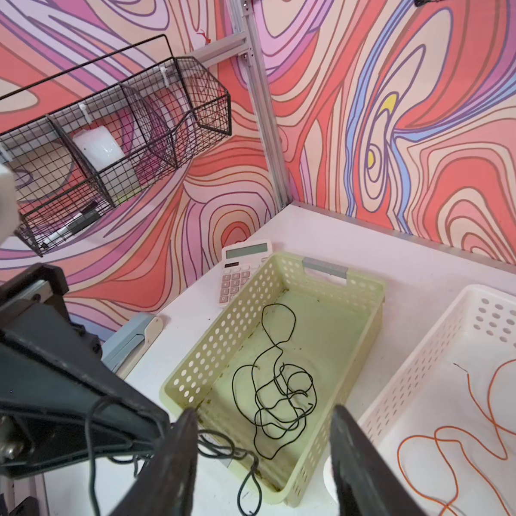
<question>Quick check: is the pale green basket located at x=336, y=307 left or right of the hand in the frame? Format: JSON</question>
<answer>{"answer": "right"}</answer>
<question>Is it true that advancing the gripper 540 millimetres would make its fingertips undershoot the pale green basket located at x=336, y=307? Format: JSON</question>
<answer>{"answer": false}</answer>
